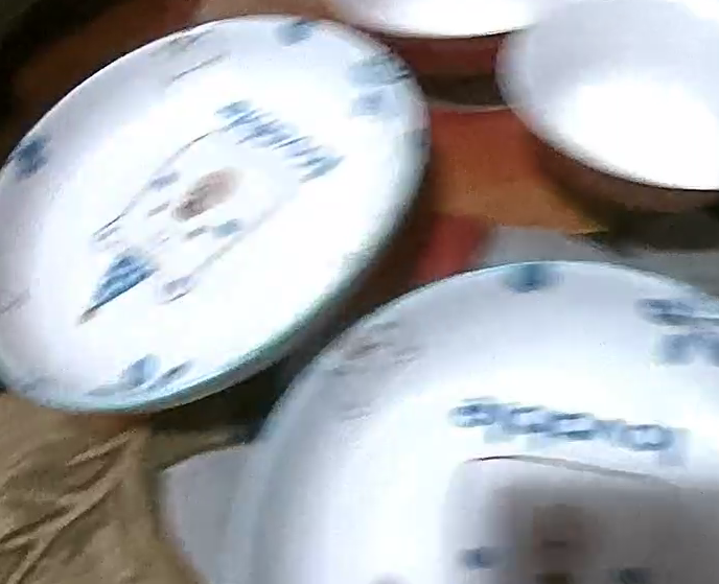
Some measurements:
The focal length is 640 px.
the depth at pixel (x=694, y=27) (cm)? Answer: Roughly 23.4cm.
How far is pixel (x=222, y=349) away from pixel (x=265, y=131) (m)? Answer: approx 0.105m
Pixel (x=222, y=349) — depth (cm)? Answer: About 22.1cm.
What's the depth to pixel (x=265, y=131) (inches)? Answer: The camera is 10.9in from pixel (x=265, y=131).
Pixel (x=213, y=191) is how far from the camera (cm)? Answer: Depth: 26.4cm.
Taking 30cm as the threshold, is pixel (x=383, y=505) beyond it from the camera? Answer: nope
